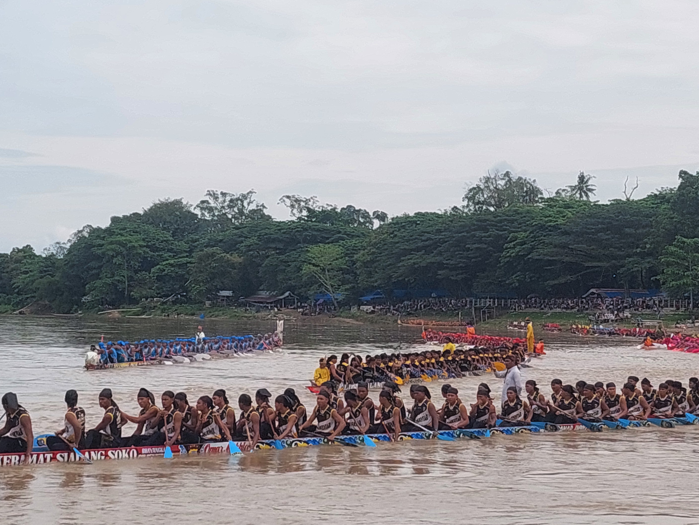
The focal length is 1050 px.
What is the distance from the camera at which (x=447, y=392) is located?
64.3 feet

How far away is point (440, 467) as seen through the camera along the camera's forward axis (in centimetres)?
1649

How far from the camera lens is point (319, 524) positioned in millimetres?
12048

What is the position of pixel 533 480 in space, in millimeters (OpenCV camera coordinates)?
(2629, 3128, 15410)

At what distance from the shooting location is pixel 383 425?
18829 mm

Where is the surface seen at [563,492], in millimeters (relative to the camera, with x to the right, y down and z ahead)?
(2858, 3084, 14424)

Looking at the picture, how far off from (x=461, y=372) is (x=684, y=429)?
1348 cm

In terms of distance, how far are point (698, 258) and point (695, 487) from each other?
60.5 metres

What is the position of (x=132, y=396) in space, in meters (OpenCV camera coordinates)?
(-6.15, 3.79, 29.34)

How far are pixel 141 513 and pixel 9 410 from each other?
3.46 meters

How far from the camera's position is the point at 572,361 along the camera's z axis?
45.2m

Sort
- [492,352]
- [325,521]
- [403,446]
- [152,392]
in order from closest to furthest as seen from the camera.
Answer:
[325,521]
[403,446]
[152,392]
[492,352]

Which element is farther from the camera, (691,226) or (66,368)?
(691,226)

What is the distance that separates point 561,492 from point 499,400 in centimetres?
1437

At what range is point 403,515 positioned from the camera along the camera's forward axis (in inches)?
501

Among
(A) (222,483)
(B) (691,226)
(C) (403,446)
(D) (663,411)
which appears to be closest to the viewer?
(A) (222,483)

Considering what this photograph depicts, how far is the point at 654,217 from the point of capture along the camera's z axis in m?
81.9

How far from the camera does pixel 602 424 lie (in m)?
21.7

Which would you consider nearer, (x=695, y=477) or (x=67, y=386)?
(x=695, y=477)

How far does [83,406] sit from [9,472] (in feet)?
39.5

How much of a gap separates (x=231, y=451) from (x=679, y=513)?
6.95 m

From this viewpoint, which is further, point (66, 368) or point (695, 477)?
point (66, 368)

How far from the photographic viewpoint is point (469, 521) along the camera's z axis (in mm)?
12403
